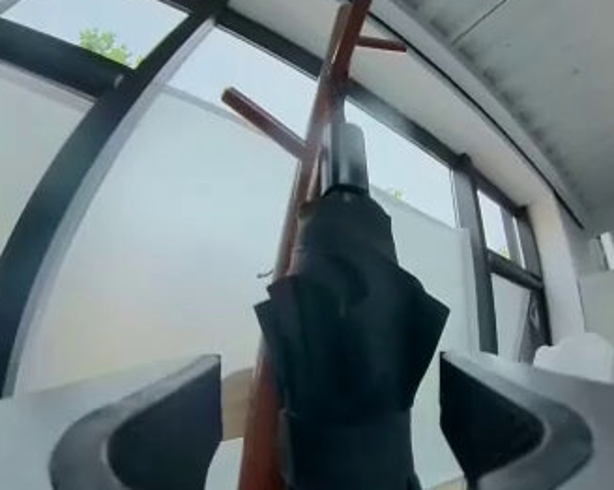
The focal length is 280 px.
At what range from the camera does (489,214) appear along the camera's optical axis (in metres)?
1.694

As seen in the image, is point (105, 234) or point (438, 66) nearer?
point (105, 234)

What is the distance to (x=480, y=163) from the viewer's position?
5.127 feet

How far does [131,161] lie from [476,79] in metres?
1.573

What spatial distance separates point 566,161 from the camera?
64.22 inches

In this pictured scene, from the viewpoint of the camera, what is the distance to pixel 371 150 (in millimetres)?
1245

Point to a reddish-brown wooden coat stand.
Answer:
(304, 184)

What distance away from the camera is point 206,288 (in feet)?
2.459

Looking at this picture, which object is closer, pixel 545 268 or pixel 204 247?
pixel 204 247

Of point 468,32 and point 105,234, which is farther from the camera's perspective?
point 468,32

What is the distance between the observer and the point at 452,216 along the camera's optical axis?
1.426m

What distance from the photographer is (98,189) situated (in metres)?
0.666

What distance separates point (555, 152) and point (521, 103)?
608mm

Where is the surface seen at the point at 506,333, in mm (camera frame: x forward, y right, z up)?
(1406, 1148, -550)

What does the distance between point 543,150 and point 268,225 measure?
6.511ft

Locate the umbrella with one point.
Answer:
(350, 446)

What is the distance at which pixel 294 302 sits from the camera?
0.424 feet

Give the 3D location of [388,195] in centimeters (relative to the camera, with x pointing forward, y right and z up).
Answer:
(116.6, 35.0, 21.1)

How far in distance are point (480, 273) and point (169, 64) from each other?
1.572 m
